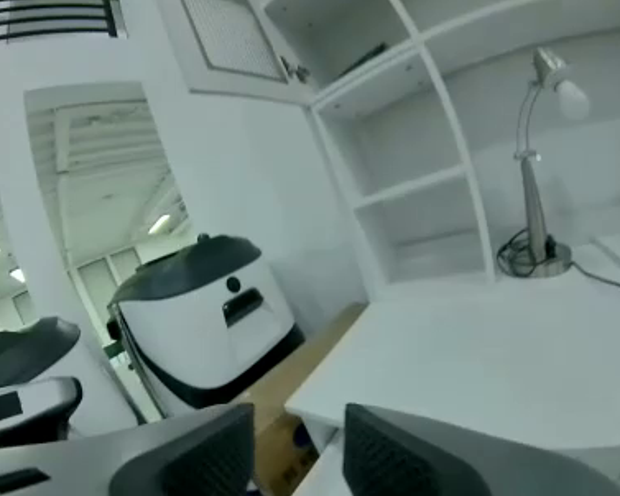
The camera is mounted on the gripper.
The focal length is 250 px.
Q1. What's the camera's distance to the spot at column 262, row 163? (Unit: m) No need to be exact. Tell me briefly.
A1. The depth of the spot at column 262, row 163 is 0.99 m.

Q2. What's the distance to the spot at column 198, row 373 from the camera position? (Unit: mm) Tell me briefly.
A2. The distance between the lens and the spot at column 198, row 373 is 598 mm.

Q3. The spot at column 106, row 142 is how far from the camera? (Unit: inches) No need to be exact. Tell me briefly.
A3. The distance from the camera to the spot at column 106, row 142 is 80 in.

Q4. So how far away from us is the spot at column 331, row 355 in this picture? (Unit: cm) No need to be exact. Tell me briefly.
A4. The spot at column 331, row 355 is at a depth of 45 cm.

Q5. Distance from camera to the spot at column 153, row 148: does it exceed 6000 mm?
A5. no

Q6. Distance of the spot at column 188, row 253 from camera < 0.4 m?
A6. no

